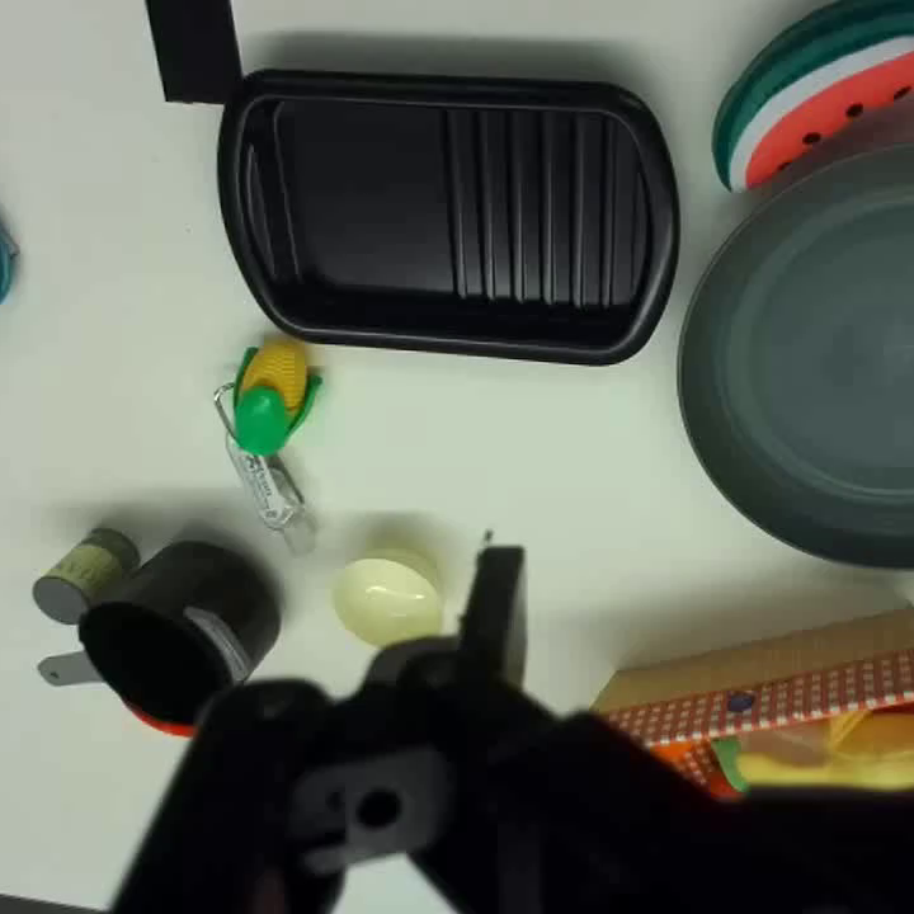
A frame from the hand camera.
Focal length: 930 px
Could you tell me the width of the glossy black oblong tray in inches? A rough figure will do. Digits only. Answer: 6
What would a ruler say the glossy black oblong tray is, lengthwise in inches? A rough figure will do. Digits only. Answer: 10
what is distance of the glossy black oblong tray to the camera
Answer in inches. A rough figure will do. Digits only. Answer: 21
